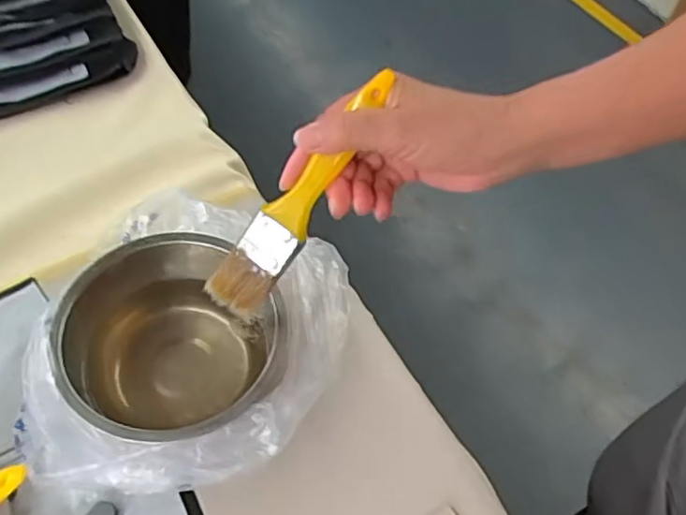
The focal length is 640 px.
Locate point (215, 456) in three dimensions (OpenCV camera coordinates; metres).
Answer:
(-0.080, 0.124, 0.397)

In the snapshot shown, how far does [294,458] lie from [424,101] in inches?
9.86

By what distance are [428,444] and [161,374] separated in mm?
200

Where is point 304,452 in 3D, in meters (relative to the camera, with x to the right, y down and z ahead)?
(-0.026, 0.134, 0.437)

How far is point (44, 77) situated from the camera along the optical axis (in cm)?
62.6

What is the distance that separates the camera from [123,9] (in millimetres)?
677

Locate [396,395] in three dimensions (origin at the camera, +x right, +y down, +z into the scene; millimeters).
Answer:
(40, 105, 481)

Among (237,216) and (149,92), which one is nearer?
(237,216)

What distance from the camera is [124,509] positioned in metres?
0.418

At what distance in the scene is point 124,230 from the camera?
0.473 metres

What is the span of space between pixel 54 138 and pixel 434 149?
1.287 feet

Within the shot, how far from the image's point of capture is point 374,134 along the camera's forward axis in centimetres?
36.3

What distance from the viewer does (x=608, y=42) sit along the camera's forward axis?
2.314 meters

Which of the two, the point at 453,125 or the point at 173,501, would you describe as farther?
the point at 173,501

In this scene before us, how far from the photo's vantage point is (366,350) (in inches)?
19.97

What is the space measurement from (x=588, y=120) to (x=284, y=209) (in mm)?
188

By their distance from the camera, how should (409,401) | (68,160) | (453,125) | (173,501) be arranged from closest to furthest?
(453,125)
(173,501)
(409,401)
(68,160)

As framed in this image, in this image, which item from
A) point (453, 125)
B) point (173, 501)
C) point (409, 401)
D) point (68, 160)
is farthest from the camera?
point (68, 160)

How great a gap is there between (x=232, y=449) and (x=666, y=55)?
346 mm

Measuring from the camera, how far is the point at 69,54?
2.088 ft

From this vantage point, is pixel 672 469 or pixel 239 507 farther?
pixel 672 469

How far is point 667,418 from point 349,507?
0.347 meters

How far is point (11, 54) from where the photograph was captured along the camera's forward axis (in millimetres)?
633
